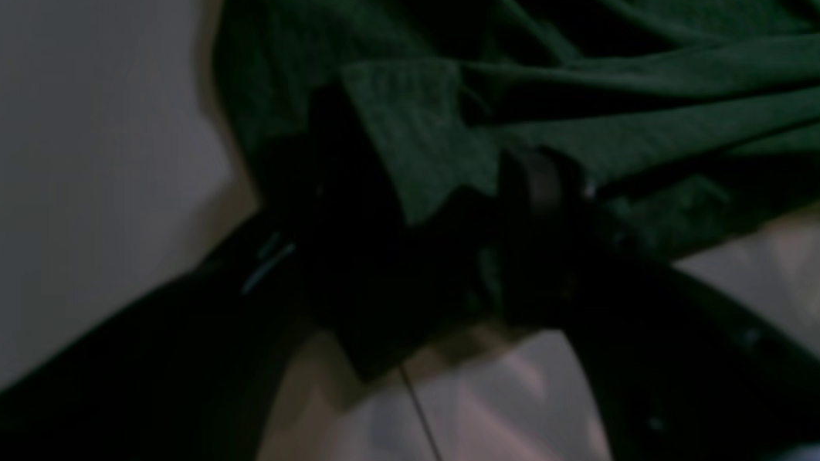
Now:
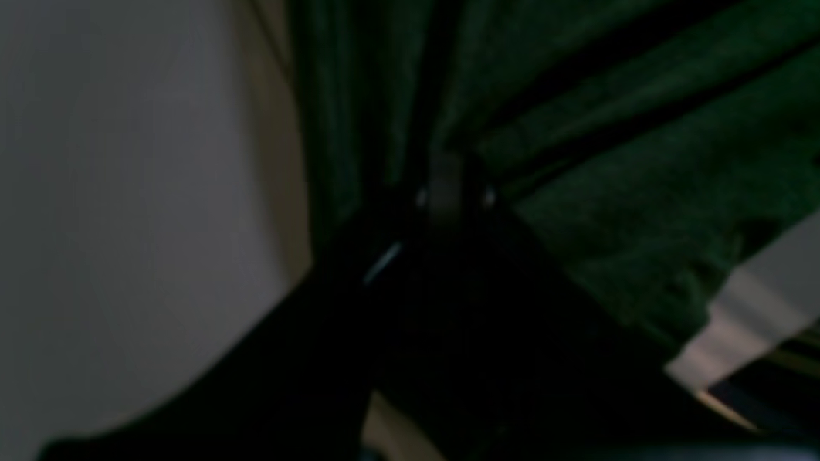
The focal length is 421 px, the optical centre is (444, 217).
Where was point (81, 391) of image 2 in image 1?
out of view
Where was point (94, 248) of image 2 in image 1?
out of view
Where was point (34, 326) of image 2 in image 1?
out of view
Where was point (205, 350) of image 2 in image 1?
out of view
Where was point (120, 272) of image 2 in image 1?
out of view
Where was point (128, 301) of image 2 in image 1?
out of view
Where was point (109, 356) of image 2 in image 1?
out of view
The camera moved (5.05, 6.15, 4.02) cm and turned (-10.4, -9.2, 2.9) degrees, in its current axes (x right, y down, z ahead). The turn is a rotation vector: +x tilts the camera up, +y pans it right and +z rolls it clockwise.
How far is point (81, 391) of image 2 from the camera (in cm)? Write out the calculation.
Match in image 1: out of view, so can't triangulate
Depth by eye ≈ 10.9 cm
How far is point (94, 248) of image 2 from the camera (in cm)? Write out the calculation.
Match in image 1: out of view, so can't triangulate
Depth by eye ≈ 10.6 cm
